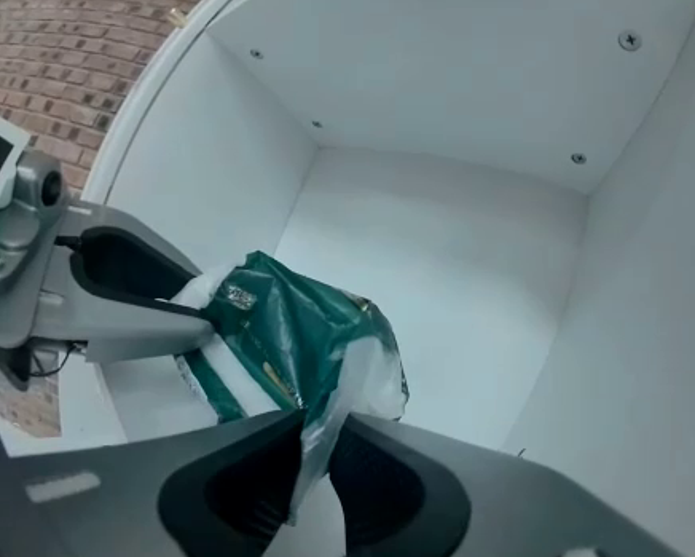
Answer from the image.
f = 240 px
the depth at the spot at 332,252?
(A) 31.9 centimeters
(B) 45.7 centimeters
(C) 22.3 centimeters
(A) 31.9 centimeters
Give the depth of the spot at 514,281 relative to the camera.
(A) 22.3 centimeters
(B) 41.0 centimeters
(A) 22.3 centimeters
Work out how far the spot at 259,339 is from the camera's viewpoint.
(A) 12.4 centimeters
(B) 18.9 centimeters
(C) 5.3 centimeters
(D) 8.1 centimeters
(A) 12.4 centimeters
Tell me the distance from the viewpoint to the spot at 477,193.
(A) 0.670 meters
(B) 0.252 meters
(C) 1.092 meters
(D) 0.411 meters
(B) 0.252 meters
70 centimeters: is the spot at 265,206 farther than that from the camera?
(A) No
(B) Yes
(A) No
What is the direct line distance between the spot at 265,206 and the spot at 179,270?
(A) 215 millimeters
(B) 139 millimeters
(A) 215 millimeters
